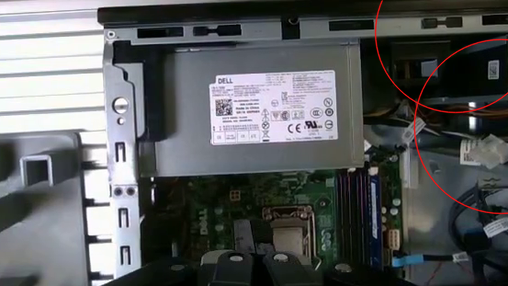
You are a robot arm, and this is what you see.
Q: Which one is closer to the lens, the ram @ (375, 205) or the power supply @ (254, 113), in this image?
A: The power supply sits closer.
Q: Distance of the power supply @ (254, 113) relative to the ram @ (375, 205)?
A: Looks like 7.7 inches.
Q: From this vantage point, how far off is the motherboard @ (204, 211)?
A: It's about 14.5 inches away.
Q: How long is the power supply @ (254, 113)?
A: I'd guess 4.7 inches.
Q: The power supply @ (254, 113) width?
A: 3.0 inches or so.
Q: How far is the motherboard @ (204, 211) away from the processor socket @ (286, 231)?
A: Roughly 3.3 inches.
